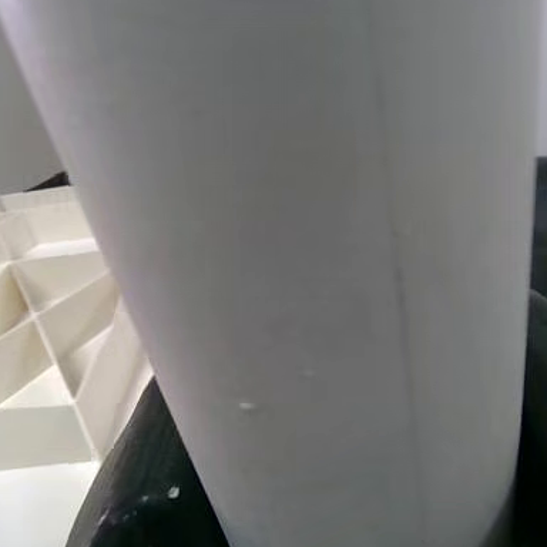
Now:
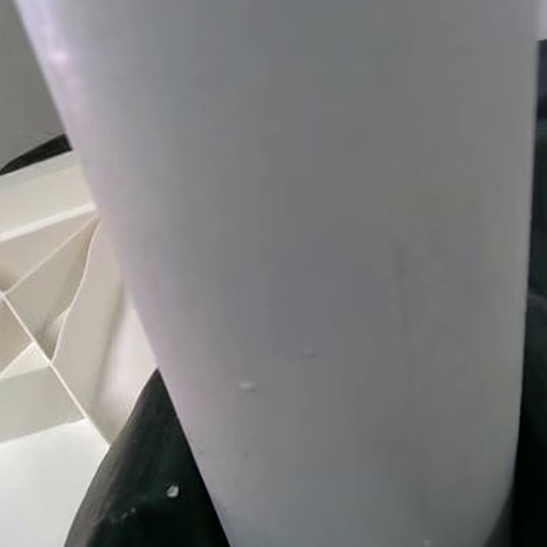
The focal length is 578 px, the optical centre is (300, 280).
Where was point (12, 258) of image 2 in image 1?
[49, 277]
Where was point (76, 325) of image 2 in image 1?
[102, 362]
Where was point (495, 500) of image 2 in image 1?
on the gripper
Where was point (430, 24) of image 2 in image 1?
out of view
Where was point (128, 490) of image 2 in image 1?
on the gripper
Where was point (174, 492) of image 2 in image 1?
on the gripper
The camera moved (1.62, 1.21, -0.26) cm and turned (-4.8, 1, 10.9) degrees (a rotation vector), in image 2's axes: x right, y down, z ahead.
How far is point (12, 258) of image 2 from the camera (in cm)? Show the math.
In image 1: (49, 277)
Lens distortion: small
Without the rotation = (49, 277) rotated by (4.8, -1, -10.9) degrees = (36, 278)
Parallax in x = 36 - 12 = 24 px
Pixels from centre = 36 - 300 = -264 px
Depth = (focal length * move right - pixels from centre * move ahead) / parallax = (578 * 1.62 - (-264) * (-0.26)) / 24 = (936.36 - 68.64) / 24 = 867.72 / 24 = 36.2 cm
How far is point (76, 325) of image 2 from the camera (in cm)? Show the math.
In image 1: (102, 362)
Lens distortion: small
Without the rotation = (102, 362) rotated by (4.8, -1, -10.9) degrees = (107, 350)
Parallax in x = 107 - 76 = 31 px
Pixels from centre = 107 - 300 = -193 px
Depth = (focal length * move right - pixels from centre * move ahead) / parallax = (578 * 1.62 - (-193) * (-0.26)) / 31 = (936.36 - 50.18) / 31 = 886.18 / 31 = 28.6 cm
